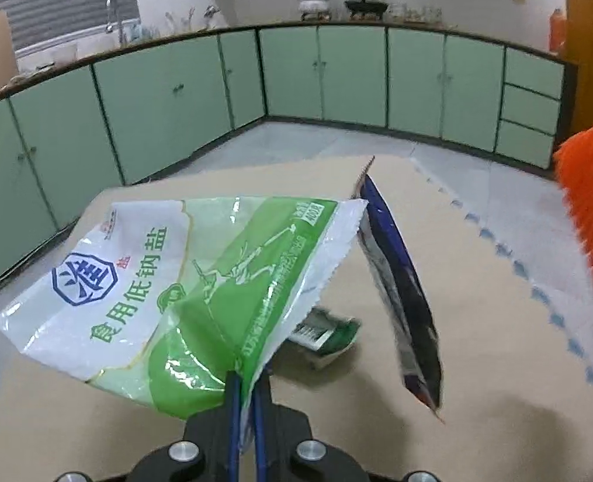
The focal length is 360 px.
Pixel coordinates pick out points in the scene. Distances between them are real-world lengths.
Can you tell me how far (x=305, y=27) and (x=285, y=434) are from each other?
2590 millimetres

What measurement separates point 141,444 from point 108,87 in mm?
1729

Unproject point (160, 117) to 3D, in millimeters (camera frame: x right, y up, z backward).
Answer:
(-716, 703, -1802)

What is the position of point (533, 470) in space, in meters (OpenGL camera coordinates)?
(0.179, -0.149, -0.176)

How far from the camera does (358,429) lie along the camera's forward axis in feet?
0.725

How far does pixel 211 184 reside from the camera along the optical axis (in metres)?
0.554

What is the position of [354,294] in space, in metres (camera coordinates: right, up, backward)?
(0.056, -0.049, -0.335)

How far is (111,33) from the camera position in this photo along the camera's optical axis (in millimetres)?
1723

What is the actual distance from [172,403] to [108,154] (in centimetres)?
176.5

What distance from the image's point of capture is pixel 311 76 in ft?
7.788

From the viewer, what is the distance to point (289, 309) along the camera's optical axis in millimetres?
126

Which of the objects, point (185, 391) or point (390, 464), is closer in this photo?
point (185, 391)

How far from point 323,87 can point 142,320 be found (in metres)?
2.509

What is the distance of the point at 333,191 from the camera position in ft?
1.674

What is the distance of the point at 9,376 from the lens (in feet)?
0.827

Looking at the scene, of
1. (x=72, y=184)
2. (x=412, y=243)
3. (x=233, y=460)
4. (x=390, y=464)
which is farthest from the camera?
(x=72, y=184)

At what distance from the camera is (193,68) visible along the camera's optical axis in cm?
190.8

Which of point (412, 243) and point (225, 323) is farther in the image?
point (412, 243)

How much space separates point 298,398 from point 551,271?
135.8cm

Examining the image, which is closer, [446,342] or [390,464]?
[390,464]

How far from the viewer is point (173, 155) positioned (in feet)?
6.442

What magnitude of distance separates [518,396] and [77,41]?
97.07 inches

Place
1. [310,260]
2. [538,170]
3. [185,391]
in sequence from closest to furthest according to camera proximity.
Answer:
[185,391] → [310,260] → [538,170]
